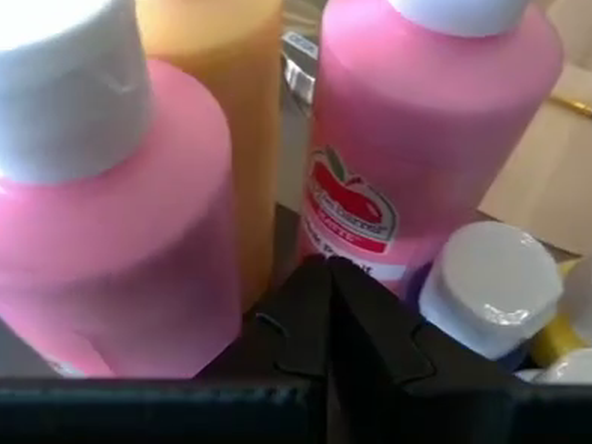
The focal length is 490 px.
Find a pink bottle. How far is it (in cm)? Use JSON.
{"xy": [442, 50], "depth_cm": 9.0}
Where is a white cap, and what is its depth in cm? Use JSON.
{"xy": [6, 18], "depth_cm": 5.3}
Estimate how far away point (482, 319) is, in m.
0.099
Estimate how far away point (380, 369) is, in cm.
6.5
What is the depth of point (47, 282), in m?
0.065
